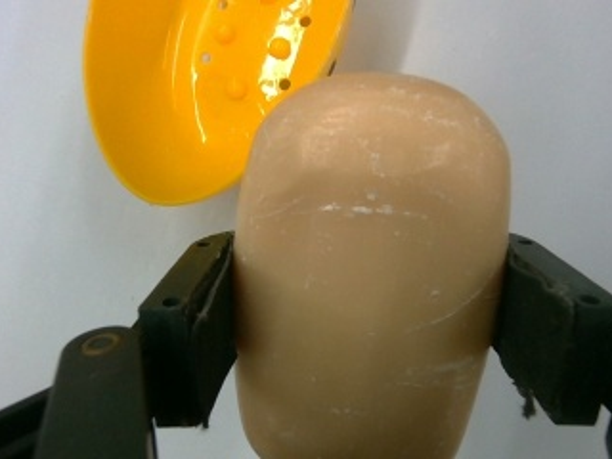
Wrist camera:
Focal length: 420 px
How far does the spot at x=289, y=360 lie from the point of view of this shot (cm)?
8.3 centimeters.
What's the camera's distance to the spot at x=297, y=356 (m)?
0.082 meters.
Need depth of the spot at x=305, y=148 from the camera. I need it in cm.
7.6 centimeters.
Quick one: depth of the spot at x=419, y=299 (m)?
0.077 meters.
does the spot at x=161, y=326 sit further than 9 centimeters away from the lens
No.
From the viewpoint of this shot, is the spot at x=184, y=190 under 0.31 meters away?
Yes.
